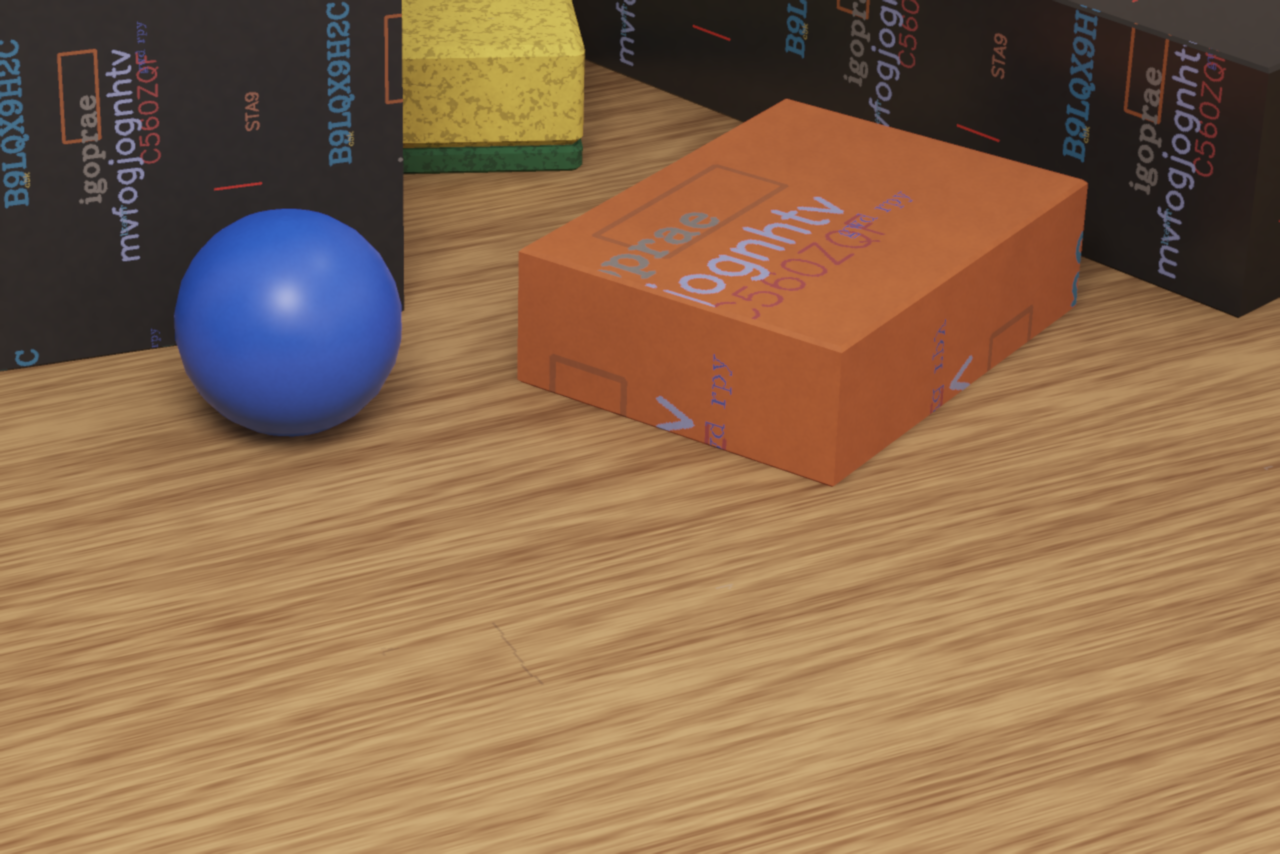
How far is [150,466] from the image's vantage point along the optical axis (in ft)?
2.05

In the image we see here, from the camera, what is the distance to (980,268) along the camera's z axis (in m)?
0.65

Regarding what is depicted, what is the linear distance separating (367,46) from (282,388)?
0.262ft

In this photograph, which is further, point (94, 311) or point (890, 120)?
point (890, 120)

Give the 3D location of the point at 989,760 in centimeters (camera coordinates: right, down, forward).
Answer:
(5.7, 5.4, 54.4)

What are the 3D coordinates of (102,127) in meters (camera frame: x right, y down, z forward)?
(-0.103, -0.057, 0.642)

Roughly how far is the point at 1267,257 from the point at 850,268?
10.3 centimetres

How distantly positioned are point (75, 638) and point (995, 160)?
0.23m

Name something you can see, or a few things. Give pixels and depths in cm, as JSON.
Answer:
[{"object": "box", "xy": [800, 287], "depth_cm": 63.3}]

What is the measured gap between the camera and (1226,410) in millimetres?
657

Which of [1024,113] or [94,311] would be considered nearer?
[94,311]

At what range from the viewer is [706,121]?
78.1 cm

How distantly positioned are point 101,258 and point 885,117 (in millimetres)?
188

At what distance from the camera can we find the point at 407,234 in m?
0.72

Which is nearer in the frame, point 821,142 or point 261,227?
point 261,227

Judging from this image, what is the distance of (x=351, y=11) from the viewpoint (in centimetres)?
65.1

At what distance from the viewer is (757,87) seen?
77.2cm

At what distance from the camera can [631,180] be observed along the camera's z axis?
0.75m
